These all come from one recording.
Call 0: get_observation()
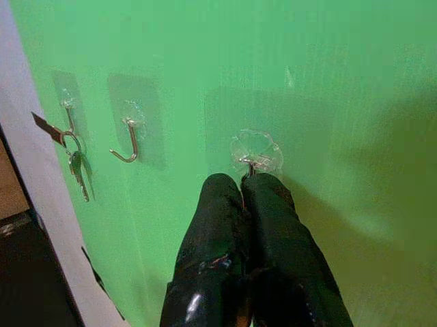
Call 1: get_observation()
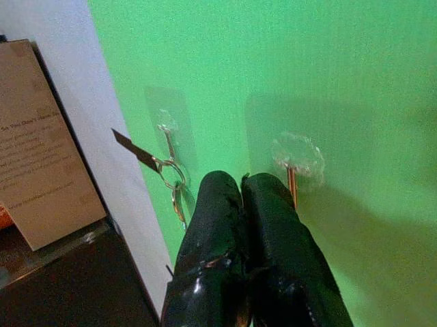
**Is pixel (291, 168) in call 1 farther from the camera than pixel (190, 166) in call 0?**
no

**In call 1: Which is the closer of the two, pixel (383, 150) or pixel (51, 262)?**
pixel (383, 150)

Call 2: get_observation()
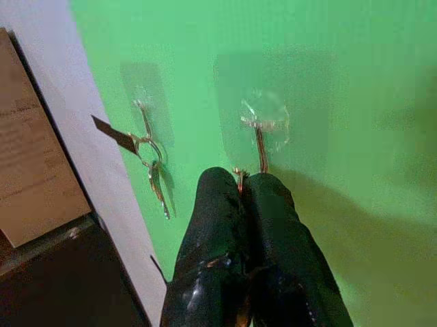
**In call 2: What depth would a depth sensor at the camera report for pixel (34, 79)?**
50.3 centimeters

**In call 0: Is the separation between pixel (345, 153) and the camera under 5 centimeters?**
no

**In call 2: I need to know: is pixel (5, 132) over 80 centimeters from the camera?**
no

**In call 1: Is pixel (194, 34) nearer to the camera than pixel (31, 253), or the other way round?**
pixel (194, 34)

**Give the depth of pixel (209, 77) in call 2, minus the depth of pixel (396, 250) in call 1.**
3.3 centimeters

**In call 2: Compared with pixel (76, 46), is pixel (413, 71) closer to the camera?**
yes

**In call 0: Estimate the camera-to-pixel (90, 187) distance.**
26.9 centimeters

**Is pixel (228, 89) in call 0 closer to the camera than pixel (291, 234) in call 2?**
no

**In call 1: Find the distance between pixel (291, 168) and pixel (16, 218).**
60.5 centimeters

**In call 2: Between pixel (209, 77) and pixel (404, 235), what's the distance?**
9.4 centimeters

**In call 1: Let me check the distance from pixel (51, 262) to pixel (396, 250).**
62.6 centimeters

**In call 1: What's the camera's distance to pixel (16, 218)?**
53.0 centimeters

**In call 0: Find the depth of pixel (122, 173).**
20.4 centimeters

